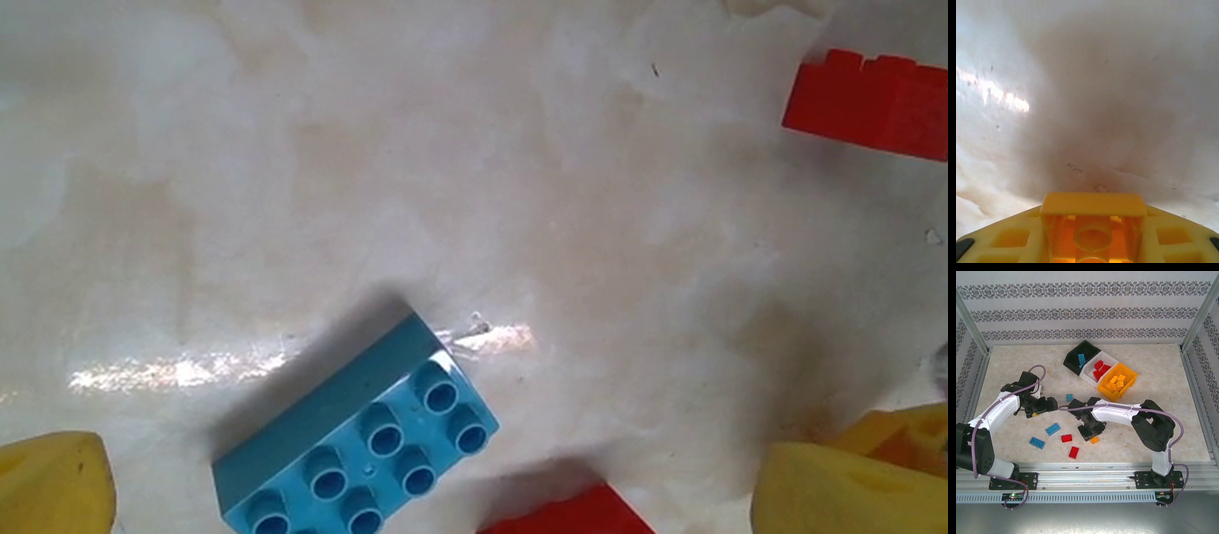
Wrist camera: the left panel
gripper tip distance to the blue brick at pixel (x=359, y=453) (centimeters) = 9
